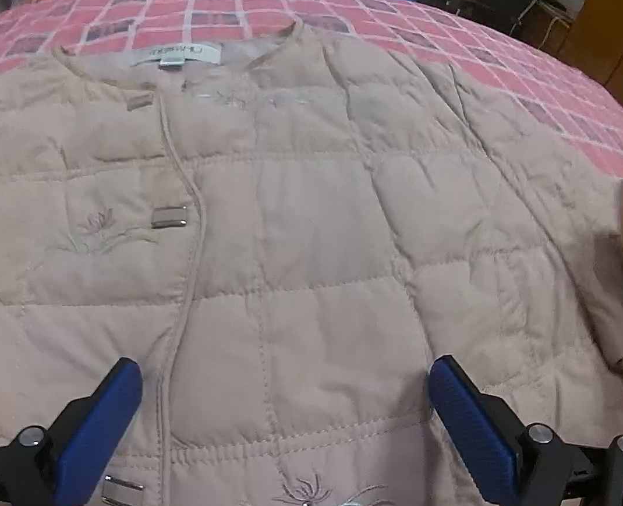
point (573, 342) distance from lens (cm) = 13
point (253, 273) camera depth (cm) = 12
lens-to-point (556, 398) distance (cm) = 11
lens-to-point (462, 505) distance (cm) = 9
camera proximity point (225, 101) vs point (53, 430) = point (53, 430)
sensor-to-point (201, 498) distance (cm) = 8
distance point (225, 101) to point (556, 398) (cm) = 21
